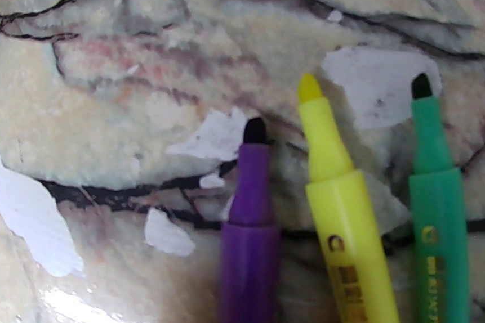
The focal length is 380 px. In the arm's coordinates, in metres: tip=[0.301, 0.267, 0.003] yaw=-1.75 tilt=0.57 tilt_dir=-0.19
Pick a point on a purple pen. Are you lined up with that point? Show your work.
Purple pen: at (251, 233)
Where the gripper would land: (271, 318)
Gap right in the image ~ -0.004 m
Gap up in the image ~ 0.025 m
Image right, in the arm's axes = (cos(yaw), sin(yaw)) = (cos(-1.75), sin(-1.75)) = (-0.178, -0.984)
Image up, in the arm's axes = (-sin(yaw), cos(yaw)) = (0.984, -0.178)
Move = gap right * image right + gap up * image up = -0.004 * (-0.178, -0.984) + 0.025 * (0.984, -0.178) = (0.025, -0.001) m
New position = tip + move = (0.301, 0.267) + (0.025, -0.001) = (0.326, 0.266) m
Length of the move = sqrt(0.025**2 + (-0.001)**2) = 0.025 m
Lined up (within 0.02 m)? 0.025 >= 0.02, so no
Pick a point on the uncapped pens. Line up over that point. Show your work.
Uncapped pens: at (436, 205)
Where the gripper would land: (271, 318)
Gap right in the image ~ 0.043 m
Gap up in the image ~ 0.029 m
Image right, in the arm's axes = (cos(yaw), sin(yaw)) = (cos(-1.75), sin(-1.75)) = (-0.178, -0.984)
Image up, in the arm's axes = (-sin(yaw), cos(yaw)) = (0.984, -0.178)
Move = gap right * image right + gap up * image up = 0.043 * (-0.178, -0.984) + 0.029 * (0.984, -0.178) = (0.021, -0.047) m
New position = tip + move = (0.301, 0.267) + (0.021, -0.047) = (0.322, 0.220) m
Length of the move = sqrt(0.021**2 + (-0.047)**2) = 0.051 m
Lined up to begin with (within 0.02 m)? 0.051 >= 0.02, so no
